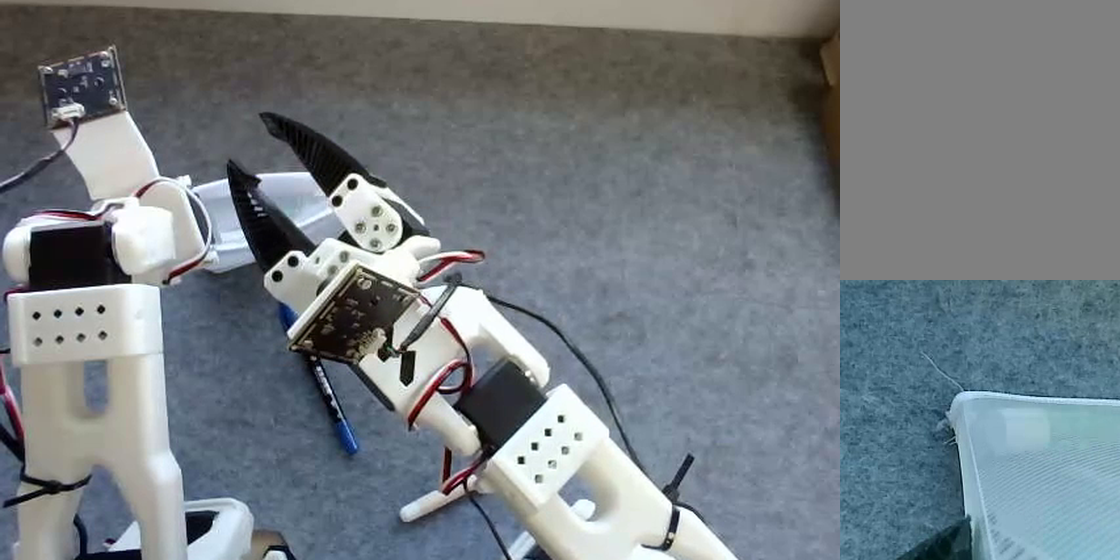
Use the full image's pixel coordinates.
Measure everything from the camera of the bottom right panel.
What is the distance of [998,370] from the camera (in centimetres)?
30.0

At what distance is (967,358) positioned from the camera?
30.1 centimetres

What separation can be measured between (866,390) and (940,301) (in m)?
0.067

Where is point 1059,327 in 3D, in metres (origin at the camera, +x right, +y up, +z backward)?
(0.047, 0.054, -0.306)

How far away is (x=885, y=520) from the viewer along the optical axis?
0.283 metres

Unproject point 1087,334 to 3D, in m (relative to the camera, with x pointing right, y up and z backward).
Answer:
(0.063, 0.050, -0.306)

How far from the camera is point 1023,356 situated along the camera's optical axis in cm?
30.2

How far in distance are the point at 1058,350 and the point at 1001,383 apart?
0.128 feet

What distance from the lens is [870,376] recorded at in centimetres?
29.7

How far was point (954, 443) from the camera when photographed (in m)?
0.293

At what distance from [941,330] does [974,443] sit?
0.088 m

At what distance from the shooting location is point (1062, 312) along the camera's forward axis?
0.308m

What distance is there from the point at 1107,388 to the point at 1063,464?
0.077 metres

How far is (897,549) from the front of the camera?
0.280 metres

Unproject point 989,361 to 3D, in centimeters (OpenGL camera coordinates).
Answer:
(0.6, 3.4, -30.1)

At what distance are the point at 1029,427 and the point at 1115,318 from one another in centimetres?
9.2

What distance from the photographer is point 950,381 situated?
299mm
